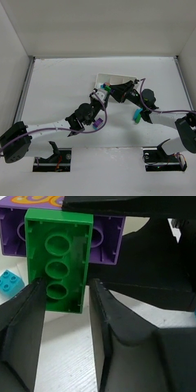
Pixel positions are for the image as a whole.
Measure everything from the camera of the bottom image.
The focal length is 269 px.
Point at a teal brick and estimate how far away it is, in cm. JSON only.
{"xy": [8, 283], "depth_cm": 39.3}
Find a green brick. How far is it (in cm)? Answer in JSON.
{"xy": [57, 258], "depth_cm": 13.9}
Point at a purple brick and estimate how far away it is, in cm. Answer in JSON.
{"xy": [104, 232], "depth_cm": 14.7}
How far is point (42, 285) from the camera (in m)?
0.131
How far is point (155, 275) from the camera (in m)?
0.166
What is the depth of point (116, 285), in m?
0.159
